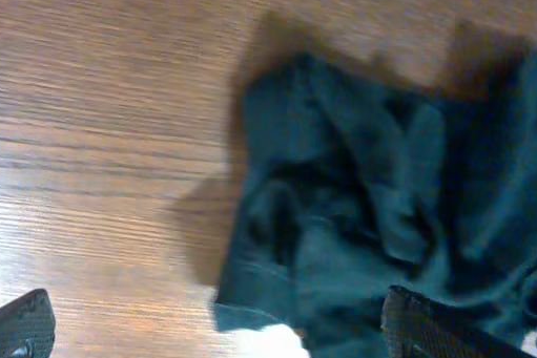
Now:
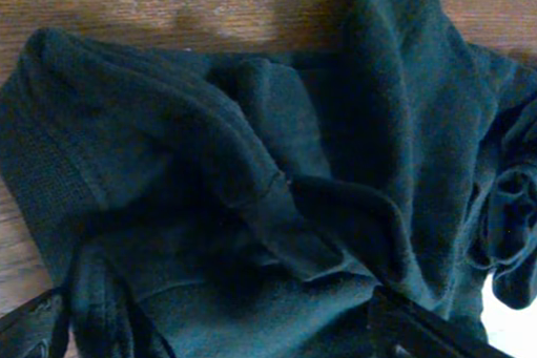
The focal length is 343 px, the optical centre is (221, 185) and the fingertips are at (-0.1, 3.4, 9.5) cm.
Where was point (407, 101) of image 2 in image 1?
[518, 161]
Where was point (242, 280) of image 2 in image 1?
[349, 236]
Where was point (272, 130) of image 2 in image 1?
[409, 150]
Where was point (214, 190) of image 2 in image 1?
[360, 174]
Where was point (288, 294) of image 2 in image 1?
[374, 258]
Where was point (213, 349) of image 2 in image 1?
[320, 269]
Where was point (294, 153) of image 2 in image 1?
[419, 172]
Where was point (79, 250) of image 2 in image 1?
[268, 180]
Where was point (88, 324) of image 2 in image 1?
[254, 226]
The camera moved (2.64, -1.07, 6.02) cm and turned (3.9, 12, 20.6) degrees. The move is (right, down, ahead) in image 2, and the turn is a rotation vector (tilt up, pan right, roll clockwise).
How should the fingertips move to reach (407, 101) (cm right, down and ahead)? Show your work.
Same point in image 1: (518, 161)
Lens distortion: small, but there's too little parallax to triangulate reliably
Depth by eye ≈ 11.3 cm
Right of the camera = (x − centre x) × depth ÷ focal length = (407 − 221) × 11.3 ÷ 343 = 6.1 cm
Down from the camera = (y − centre y) × depth ÷ focal length = (101 − 185) × 11.3 ÷ 343 = -2.8 cm
From the fingertips = (right, down, depth) − fingertips = (6.1, -2.8, 11.3) − (-0.1, 3.4, 9.5) = (6.2, -6.2, 1.8) cm
Would the fingertips close on that exact spot? no
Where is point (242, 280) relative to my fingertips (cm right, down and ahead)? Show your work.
Same point in image 1: (349, 236)
Lens distortion: small
Corrected for the turn = (349, 236) rotated by (-3.9, -12, -20.6) degrees = (287, 222)
Shift in y = 222 − 280 = -58 px
Pixels from centre = 222 − 185 = 37 px
Depth = (focal length × move down − pixels from centre × move ahead) ÷ shift = (343 × (-1.07) − 37 × 6.02) ÷ (-58) = (-367.01 − 222.74) ÷ (-58) = -589.75 ÷ (-58) = 10.2 cm
Right of the camera = (x − centre x) × depth ÷ focal length = (242 − 221) × 10.2 ÷ 343 = 0.6 cm
Down from the camera = (y − centre y) × depth ÷ focal length = (280 − 185) × 10.2 ÷ 343 = 2.8 cm
From the fingertips = (right, down, depth) − fingertips = (0.6, 2.8, 10.2) − (-0.1, 3.4, 9.5) = (0.7, -0.6, 0.7) cm
Would the fingertips close on that exact spot? maybe
